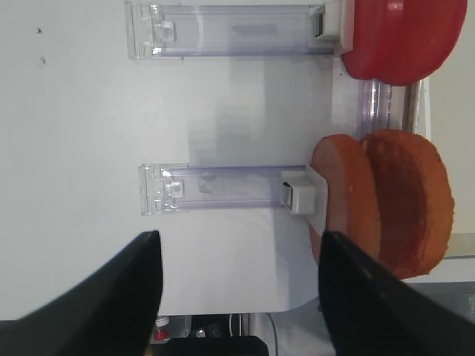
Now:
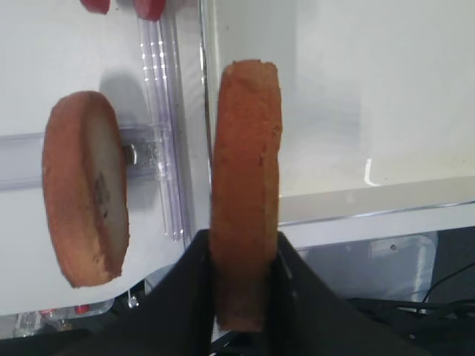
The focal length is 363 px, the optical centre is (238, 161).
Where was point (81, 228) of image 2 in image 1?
[374, 235]
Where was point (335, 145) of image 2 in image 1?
out of view
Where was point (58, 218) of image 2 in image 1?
[361, 226]
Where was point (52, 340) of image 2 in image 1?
[232, 345]
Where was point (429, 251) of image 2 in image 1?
out of view
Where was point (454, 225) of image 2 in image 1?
out of view
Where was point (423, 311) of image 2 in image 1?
out of view
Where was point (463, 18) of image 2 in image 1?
out of view
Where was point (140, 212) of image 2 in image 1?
hidden
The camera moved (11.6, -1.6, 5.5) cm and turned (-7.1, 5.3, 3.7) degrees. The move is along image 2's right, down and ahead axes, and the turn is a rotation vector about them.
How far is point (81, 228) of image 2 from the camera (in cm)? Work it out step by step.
Match in image 1: (374, 235)
Lens distortion: small
Corrected for the turn = (374, 235) rotated by (7.1, -5.3, -3.7) degrees = (338, 180)
Disparity in x = 338 - 81 = 257 px
Pixels from centre = 338 - 238 = 100 px
Depth = (focal length × move right - pixels from centre × move ahead) / disparity = (363 × 11.6 - 100 × 5.5) / 257 = (4210.8 - 550) / 257 = 3660.8 / 257 = 14.2 cm
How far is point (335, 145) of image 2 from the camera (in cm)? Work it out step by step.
Match in image 1: out of view, so can't triangulate
Depth ≈ 25.8 cm
